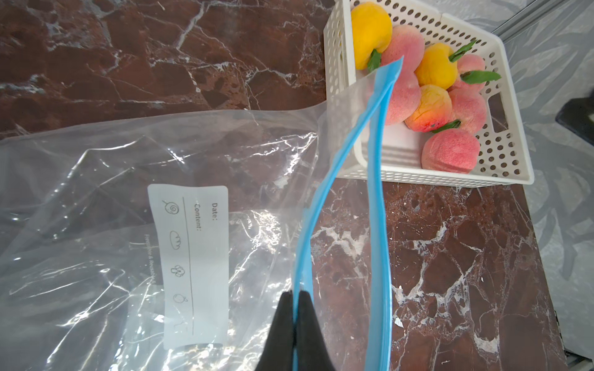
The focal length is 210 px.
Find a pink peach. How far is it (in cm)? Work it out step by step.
Location: (407, 44)
Edge pixels: (389, 43), (423, 52)
Size in the image = sqrt((423 - 389)^2 + (52 - 43)^2) = 35 px
Real size: about 5.6 cm
Depth = focal length * real size / size in the image = 210 * 5.6 / 35 = 33.6 cm
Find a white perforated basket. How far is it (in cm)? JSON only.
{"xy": [504, 166], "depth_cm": 36.5}
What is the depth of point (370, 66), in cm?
31.7
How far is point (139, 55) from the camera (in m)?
0.243
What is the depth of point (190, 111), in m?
0.251
